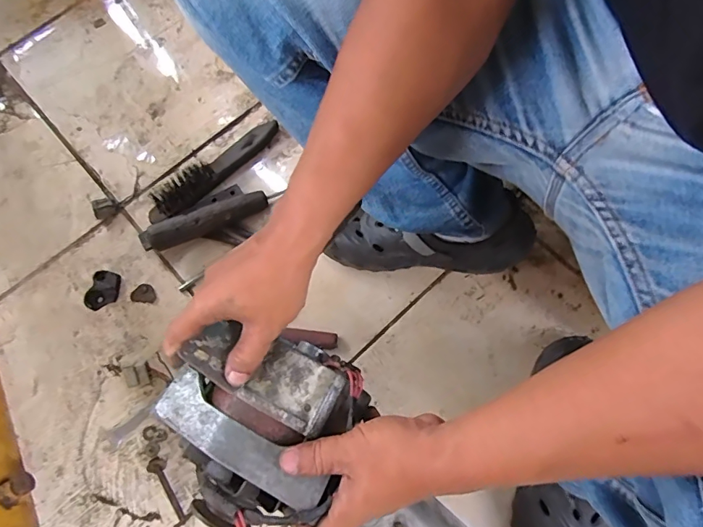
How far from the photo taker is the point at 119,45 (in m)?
0.794

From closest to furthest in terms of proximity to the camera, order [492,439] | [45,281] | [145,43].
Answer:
[492,439], [45,281], [145,43]

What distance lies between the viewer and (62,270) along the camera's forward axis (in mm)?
651

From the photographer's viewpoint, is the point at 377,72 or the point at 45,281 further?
the point at 45,281

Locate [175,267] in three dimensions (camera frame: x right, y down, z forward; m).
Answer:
(-0.250, 0.006, 0.646)

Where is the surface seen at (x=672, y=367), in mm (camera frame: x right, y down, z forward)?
(147, 48, 208)

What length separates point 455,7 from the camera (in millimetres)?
268

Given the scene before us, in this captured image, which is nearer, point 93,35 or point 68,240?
point 68,240

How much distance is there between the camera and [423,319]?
613 mm

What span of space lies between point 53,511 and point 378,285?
0.479 m

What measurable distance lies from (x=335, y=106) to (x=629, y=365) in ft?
0.736

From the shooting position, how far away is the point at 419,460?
0.298 meters

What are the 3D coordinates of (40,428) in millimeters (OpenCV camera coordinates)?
(-392, 208, 574)

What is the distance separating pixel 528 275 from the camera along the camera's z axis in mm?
625

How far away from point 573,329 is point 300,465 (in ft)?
1.398

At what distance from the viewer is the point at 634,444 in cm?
21.7

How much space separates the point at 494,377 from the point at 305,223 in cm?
38.9

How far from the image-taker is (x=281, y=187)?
694mm

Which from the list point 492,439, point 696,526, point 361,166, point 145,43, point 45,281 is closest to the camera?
point 696,526

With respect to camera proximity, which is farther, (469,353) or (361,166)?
(469,353)

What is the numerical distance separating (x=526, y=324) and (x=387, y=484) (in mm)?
372

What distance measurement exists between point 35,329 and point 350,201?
544mm

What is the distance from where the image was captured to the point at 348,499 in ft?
1.030
